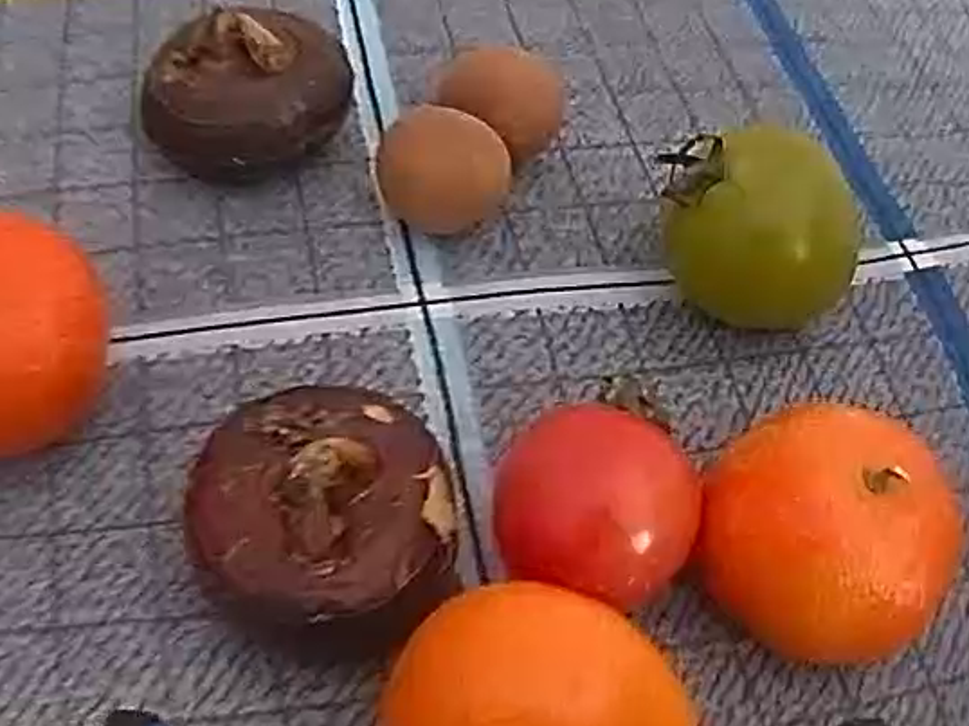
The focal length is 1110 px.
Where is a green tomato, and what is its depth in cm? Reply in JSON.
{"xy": [755, 206], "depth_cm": 18.5}
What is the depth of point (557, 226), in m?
0.21
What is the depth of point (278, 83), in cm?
19.5
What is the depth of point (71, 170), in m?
0.21
